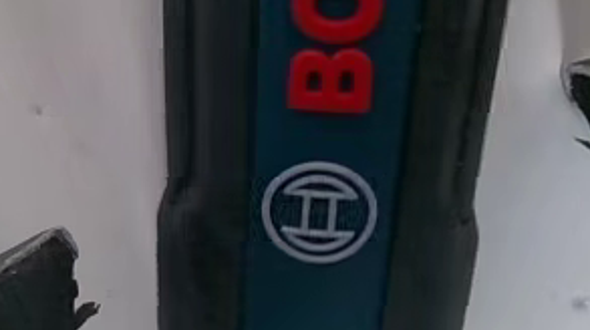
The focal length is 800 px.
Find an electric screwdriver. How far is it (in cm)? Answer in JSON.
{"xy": [363, 43], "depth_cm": 7.0}
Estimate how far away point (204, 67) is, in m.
0.076
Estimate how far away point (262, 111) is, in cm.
7.4
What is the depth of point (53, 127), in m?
0.113
